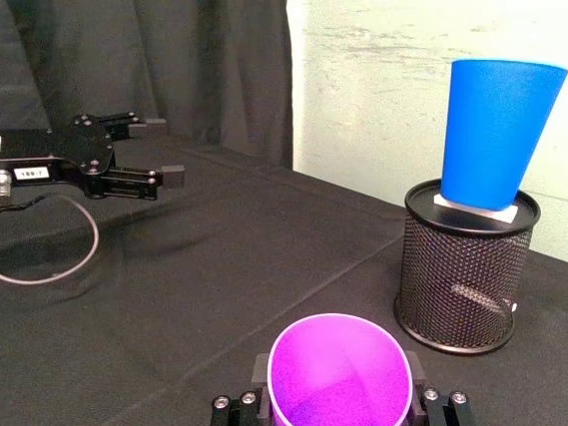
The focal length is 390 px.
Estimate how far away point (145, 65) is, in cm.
73.5
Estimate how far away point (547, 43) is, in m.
0.566
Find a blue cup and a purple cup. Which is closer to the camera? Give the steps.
Blue cup: pixel (501, 99), depth ≈ 21.0 cm
Purple cup: pixel (339, 374), depth ≈ 17.0 cm
Comparison: 17.0 < 21.0
Closer to the camera: purple cup
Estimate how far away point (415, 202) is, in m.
0.268
